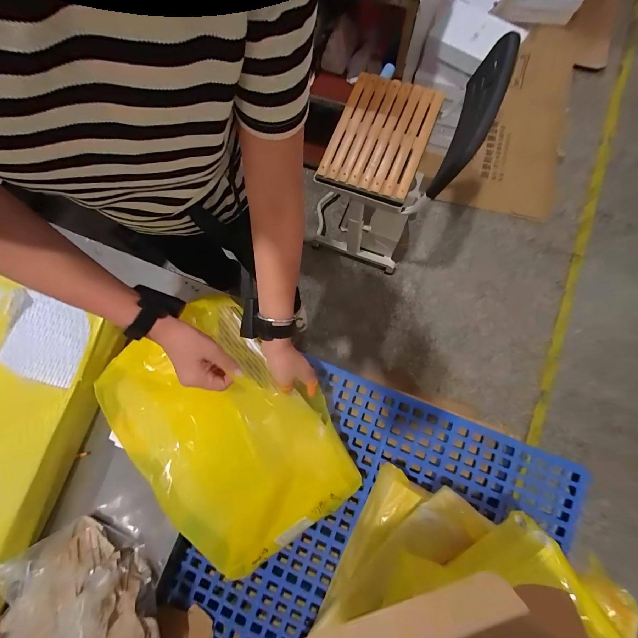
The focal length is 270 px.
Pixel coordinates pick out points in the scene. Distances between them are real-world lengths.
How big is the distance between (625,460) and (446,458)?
3.845 ft

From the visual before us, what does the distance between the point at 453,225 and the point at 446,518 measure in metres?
1.368

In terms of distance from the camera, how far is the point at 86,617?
41.4 centimetres

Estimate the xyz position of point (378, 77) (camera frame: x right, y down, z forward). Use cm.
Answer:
(19.4, -79.1, 90.0)

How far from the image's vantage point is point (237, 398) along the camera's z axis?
0.503 metres

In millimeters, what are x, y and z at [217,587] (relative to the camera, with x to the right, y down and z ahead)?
(-210, 559, 571)

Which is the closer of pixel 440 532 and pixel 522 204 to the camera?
pixel 440 532

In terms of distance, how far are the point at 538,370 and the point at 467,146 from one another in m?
1.111

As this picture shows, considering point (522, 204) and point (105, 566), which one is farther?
point (522, 204)

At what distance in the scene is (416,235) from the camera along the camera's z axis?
1397 millimetres

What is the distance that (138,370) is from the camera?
516mm

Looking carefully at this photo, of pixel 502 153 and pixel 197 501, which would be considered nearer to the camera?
pixel 197 501

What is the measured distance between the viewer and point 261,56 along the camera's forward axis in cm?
19.5

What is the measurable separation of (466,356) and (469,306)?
0.802 feet

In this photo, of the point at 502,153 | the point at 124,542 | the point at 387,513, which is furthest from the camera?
the point at 502,153

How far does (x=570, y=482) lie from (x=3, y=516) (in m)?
1.094

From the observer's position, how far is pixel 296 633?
548 mm

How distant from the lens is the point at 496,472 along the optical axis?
1.897 ft

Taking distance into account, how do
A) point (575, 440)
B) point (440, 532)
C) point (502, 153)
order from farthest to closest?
point (502, 153), point (575, 440), point (440, 532)

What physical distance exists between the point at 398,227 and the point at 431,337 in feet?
1.771

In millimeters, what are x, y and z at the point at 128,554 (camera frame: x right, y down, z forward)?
(-363, 447, 521)

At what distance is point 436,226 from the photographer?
4.623 feet

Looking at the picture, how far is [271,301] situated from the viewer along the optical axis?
411 millimetres
